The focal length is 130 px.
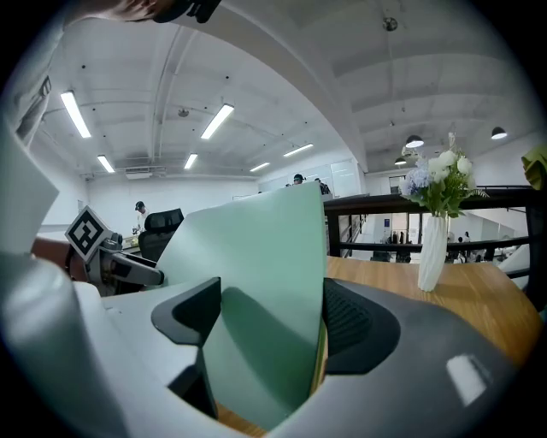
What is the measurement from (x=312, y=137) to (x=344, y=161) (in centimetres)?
164.6

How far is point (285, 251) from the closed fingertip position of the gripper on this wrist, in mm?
27

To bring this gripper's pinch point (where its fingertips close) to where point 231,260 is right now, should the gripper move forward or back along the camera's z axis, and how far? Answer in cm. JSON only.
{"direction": "forward", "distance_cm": 2.0}

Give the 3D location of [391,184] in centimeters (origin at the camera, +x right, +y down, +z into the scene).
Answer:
(592.6, -154.6, 502.3)

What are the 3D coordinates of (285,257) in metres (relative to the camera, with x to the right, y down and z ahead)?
(0.010, 0.037, 0.109)

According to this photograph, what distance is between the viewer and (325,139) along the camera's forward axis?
4.690 m

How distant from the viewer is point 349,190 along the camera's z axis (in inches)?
173.74

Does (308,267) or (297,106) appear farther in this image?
(297,106)

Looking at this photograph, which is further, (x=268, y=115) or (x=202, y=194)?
(x=202, y=194)

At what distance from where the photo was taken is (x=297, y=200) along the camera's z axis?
137mm

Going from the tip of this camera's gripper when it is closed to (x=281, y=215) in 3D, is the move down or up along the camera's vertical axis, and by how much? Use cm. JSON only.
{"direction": "up", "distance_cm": 5.3}

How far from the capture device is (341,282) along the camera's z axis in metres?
0.083

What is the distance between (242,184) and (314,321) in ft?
22.979

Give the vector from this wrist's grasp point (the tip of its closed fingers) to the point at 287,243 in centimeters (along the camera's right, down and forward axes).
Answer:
(2.0, -2.7, 0.9)

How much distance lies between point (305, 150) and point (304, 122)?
1.861m

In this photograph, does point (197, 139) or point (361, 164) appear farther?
point (361, 164)

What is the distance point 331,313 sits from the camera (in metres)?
0.076

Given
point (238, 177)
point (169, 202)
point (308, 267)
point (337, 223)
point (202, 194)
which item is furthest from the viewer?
point (238, 177)

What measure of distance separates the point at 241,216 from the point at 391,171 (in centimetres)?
772.2

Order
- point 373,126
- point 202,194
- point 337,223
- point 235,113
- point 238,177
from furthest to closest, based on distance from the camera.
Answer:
point 238,177
point 202,194
point 373,126
point 235,113
point 337,223

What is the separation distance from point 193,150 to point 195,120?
1.793 meters

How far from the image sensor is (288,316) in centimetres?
8.4

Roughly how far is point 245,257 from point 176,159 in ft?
19.704

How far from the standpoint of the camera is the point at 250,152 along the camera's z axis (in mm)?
5534

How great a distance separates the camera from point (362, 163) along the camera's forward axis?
14.013 ft

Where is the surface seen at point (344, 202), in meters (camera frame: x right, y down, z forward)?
(0.340, -0.061, 0.568)

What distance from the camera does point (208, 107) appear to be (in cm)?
236.5
